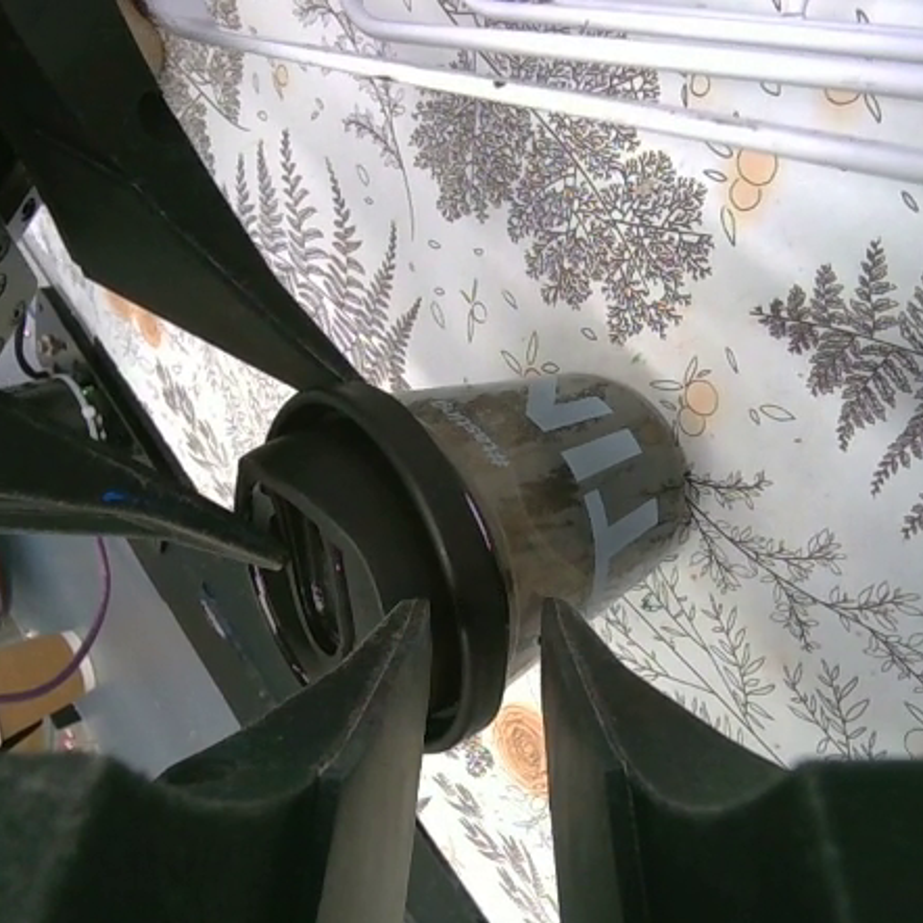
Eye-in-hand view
In the pointing direction, the distance still to close between the jaws and the black lid is 0.8 in.
